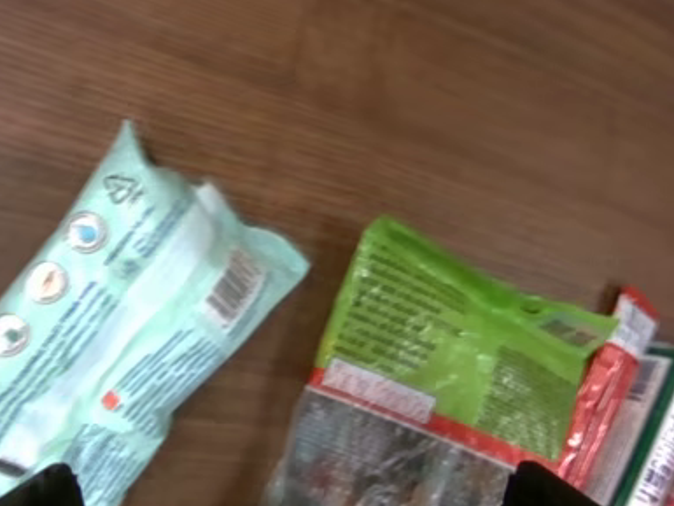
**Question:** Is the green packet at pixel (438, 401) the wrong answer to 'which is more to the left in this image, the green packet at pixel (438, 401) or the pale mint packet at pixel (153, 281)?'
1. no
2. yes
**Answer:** 2. yes

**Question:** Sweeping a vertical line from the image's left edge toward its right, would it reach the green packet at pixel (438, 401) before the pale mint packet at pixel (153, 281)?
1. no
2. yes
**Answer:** 1. no

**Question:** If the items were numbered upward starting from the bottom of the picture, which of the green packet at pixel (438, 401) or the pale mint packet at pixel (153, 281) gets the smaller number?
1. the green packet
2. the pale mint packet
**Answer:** 1. the green packet

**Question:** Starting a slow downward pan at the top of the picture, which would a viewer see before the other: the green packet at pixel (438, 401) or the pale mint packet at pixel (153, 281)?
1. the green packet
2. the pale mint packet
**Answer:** 2. the pale mint packet

